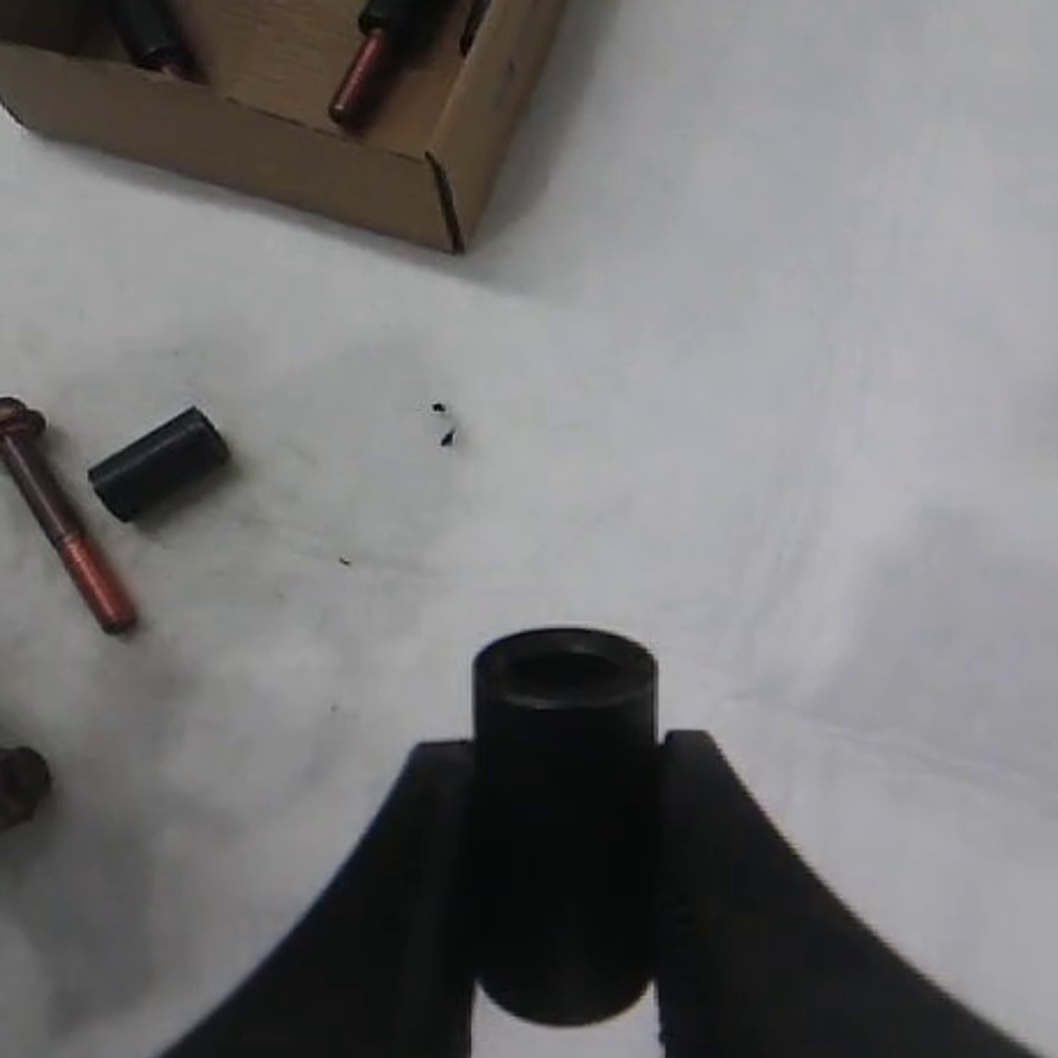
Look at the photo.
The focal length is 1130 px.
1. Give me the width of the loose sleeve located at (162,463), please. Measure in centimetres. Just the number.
1.9
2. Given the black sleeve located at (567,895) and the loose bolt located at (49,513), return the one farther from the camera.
loose bolt
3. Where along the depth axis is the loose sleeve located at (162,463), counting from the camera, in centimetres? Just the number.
31.2
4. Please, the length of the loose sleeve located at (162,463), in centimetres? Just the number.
3.7
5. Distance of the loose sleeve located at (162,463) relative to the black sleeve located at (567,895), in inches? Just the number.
9.4
